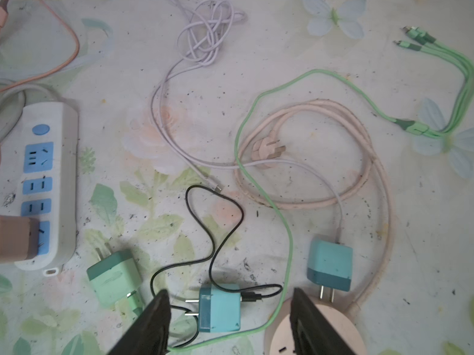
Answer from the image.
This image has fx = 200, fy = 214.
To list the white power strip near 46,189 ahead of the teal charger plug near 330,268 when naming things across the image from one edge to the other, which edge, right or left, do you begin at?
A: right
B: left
B
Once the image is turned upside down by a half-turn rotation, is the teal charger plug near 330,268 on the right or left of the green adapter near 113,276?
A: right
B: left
B
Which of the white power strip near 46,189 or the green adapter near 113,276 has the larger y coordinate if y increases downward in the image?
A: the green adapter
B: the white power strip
A
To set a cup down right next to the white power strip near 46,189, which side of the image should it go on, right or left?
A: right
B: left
B
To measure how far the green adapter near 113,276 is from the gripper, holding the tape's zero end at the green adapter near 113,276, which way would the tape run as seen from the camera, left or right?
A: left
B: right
B
